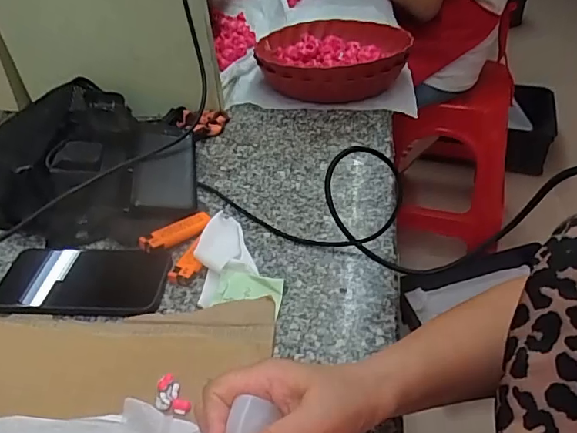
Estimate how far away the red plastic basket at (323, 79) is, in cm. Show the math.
Endpoints: (253, 52), (409, 52)
Physical size ≈ 26.4 cm
Size in pixels = 409 − 253 = 156 px
Focal length ≈ 490 px
Distance from the camera = focal length × physical size ÷ size in pixels = 490 × 26.4 ÷ 156 = 82.9 cm
